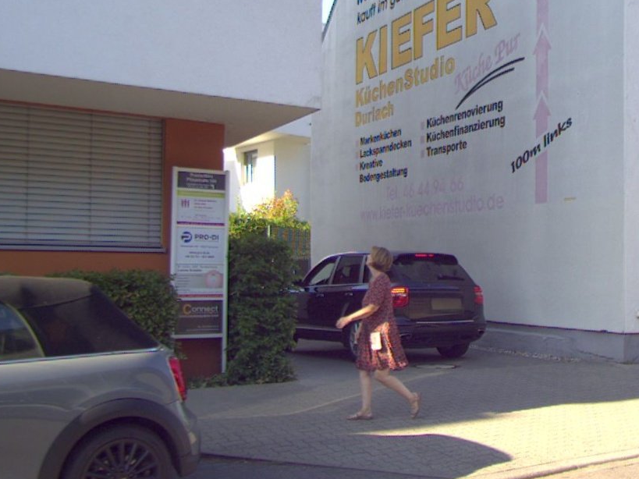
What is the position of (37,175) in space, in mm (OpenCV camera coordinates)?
(-3149, -685, 9130)

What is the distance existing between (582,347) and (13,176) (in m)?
8.16

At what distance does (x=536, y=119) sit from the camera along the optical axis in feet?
41.7

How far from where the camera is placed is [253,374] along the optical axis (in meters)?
9.10

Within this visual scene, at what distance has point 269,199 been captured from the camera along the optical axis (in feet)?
94.4

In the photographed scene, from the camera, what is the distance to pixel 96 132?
9417 mm

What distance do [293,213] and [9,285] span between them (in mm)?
23893

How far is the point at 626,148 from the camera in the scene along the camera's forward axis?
11.1 meters

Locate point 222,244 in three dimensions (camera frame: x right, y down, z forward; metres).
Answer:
(-1.16, 0.06, 9.65)

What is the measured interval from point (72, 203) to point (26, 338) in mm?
4978

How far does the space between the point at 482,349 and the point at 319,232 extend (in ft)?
32.0

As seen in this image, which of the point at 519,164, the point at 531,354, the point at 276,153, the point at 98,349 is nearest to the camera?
the point at 98,349

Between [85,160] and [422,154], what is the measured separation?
823 cm

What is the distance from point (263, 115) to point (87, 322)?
6050mm

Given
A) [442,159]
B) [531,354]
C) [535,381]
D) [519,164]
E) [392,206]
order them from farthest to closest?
[392,206], [442,159], [519,164], [531,354], [535,381]

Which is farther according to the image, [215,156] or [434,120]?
[434,120]

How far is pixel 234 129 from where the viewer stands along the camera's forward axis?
11476 millimetres

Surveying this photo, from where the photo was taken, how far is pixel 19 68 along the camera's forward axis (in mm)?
8283

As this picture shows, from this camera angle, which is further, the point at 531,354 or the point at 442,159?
the point at 442,159

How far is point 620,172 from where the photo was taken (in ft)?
36.2

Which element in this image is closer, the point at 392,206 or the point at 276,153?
the point at 392,206

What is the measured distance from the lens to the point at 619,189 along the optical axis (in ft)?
36.1

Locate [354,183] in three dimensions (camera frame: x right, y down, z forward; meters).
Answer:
(0.89, -1.29, 18.70)
